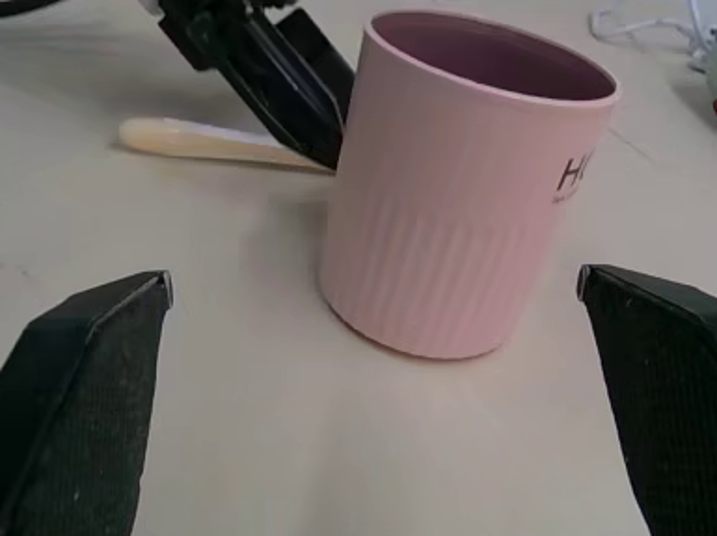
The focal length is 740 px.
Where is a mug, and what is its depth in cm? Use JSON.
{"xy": [479, 120], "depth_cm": 20.0}
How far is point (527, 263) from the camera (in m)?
0.232
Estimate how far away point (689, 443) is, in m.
0.073
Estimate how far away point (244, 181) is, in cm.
32.0
